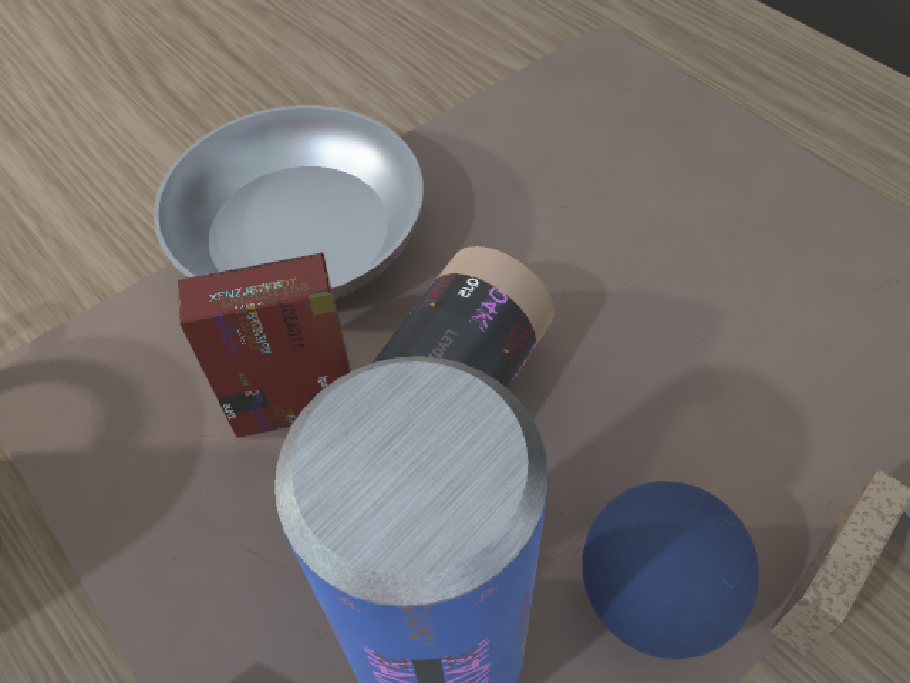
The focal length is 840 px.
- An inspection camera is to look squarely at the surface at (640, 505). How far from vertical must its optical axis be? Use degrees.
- approx. 36°
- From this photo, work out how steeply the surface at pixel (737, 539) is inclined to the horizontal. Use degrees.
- approx. 39°
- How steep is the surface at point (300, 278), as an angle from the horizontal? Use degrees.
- approx. 0°
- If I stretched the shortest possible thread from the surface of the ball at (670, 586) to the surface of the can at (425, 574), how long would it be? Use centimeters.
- approx. 2.0 cm
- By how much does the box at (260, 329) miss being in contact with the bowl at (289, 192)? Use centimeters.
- approx. 2.1 cm
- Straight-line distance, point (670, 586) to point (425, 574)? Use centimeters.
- approx. 10.9 cm
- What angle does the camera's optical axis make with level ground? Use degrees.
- approx. 55°
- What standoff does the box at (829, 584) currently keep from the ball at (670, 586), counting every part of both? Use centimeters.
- approx. 1.1 cm
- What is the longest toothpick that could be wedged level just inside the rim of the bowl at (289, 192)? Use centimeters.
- approx. 10.8 cm
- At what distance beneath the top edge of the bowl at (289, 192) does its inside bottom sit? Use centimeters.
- approx. 2.2 cm
